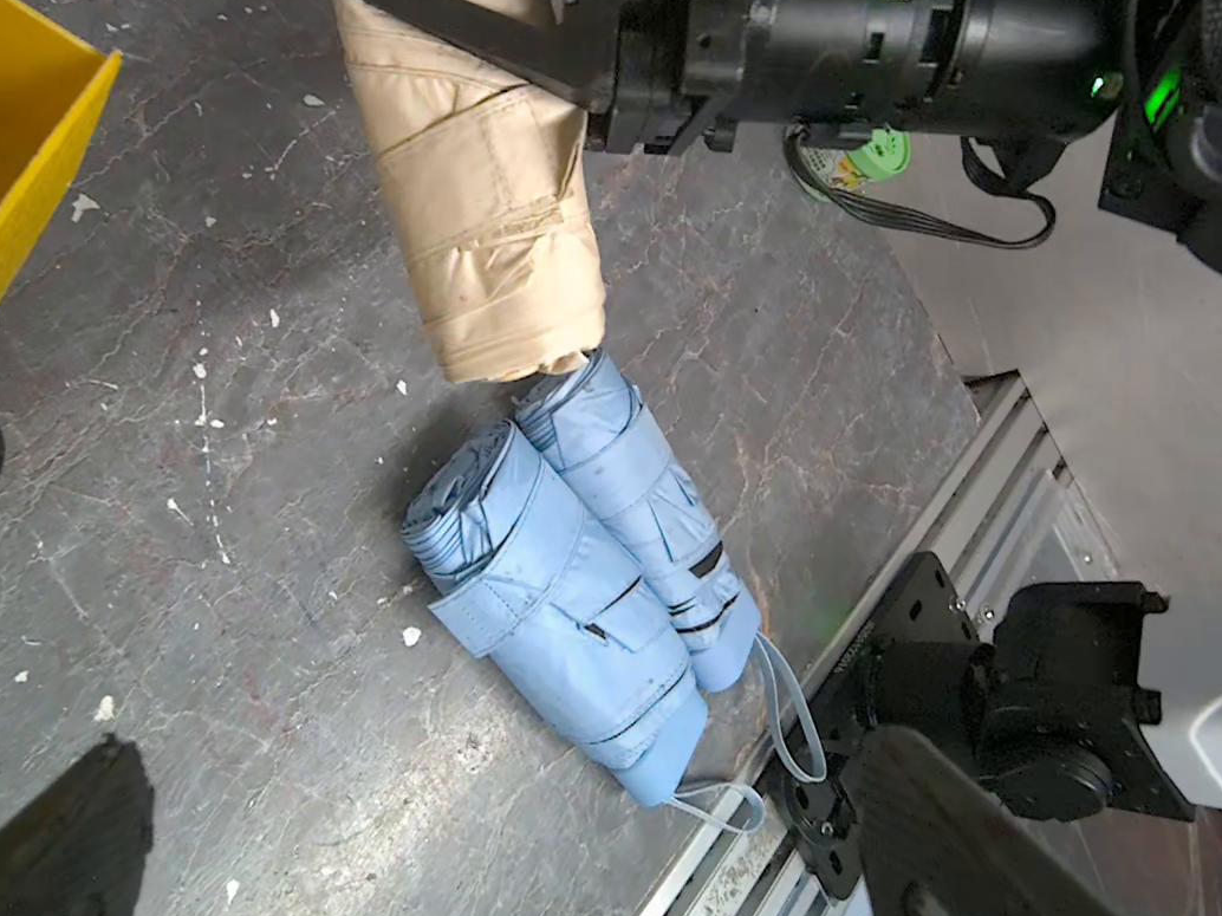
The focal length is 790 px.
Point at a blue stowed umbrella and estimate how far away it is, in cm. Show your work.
Location: (550, 605)
Edges: (435, 476), (689, 759)
Apparent size = √((689 - 435)² + (759 - 476)²) = 380 px
Real size ≈ 16.5 cm
Depth = focal length × real size / apparent size = 790 × 16.5 / 380 = 34.3 cm
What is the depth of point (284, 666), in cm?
29.9
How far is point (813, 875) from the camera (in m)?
0.400
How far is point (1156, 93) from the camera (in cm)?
17.3
